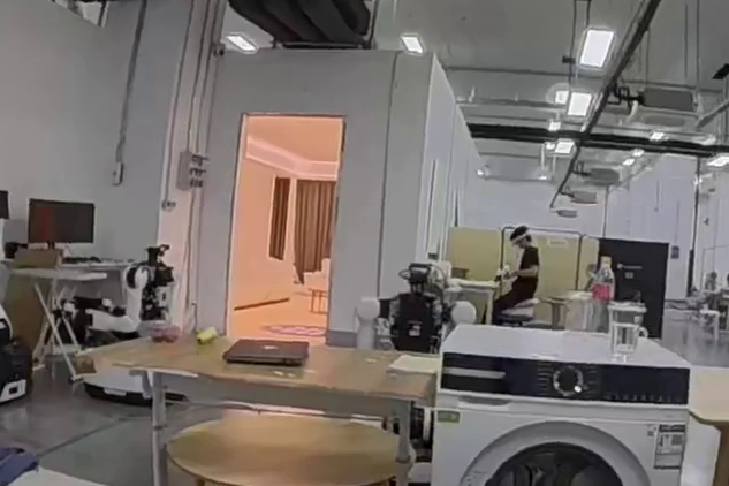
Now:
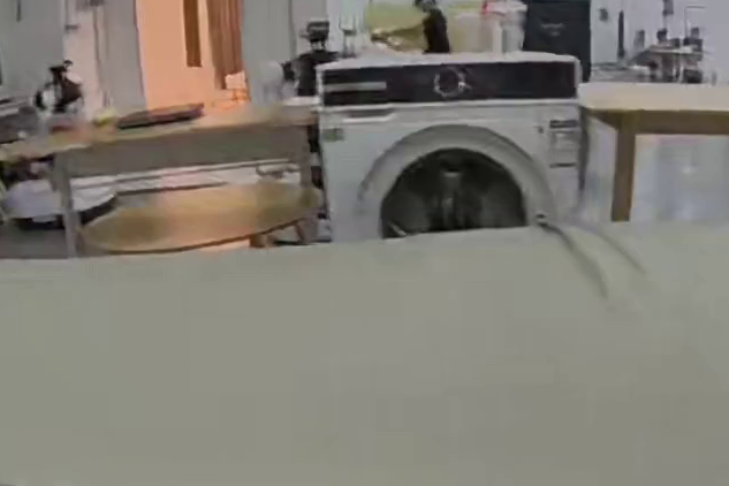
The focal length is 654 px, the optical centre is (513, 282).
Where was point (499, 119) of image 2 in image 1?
[610, 420]
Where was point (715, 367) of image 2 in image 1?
out of view
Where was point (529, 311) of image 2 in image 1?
out of view
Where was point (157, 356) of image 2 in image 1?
out of view
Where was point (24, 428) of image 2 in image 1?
out of view
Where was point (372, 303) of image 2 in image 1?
out of view
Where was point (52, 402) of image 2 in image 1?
out of view
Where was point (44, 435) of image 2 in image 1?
out of view
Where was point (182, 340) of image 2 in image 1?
out of view
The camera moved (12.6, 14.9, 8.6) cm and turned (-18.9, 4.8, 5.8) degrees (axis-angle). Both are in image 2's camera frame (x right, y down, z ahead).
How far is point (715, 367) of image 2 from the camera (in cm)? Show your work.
Match in image 1: out of view, so can't triangulate
Depth by eye ~ 63.5 cm
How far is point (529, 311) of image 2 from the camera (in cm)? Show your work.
Match in image 1: out of view, so can't triangulate
Depth by eye ~ 76.8 cm
